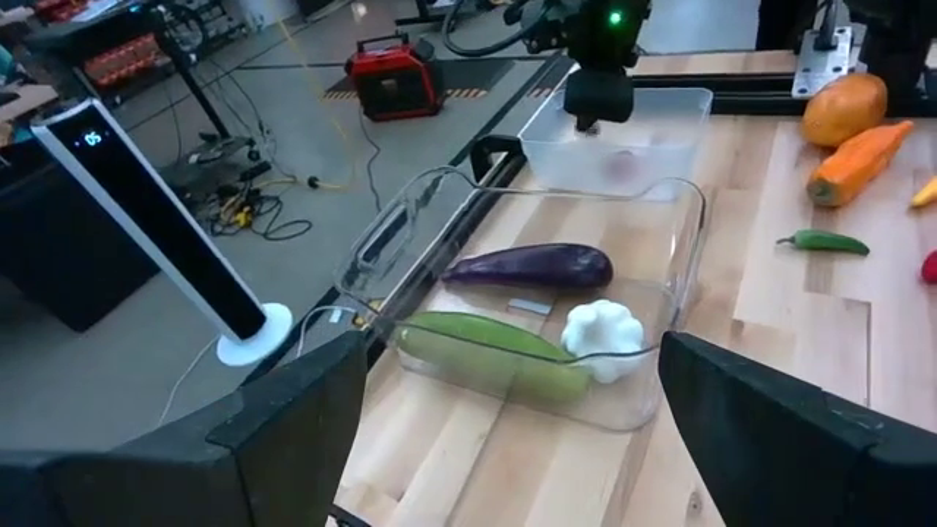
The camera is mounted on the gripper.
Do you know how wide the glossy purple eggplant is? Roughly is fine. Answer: A grasp on the glossy purple eggplant requires a jaw opening of about 39 mm.
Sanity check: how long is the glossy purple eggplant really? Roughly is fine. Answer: The longest measurement of the glossy purple eggplant is around 156 mm.
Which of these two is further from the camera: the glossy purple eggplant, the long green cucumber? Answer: Between the glossy purple eggplant and the long green cucumber, the greater distance from the camera belongs to the glossy purple eggplant.
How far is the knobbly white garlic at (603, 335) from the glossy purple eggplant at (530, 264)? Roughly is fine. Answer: Taking depth into account, the knobbly white garlic and the glossy purple eggplant are 109 mm apart.
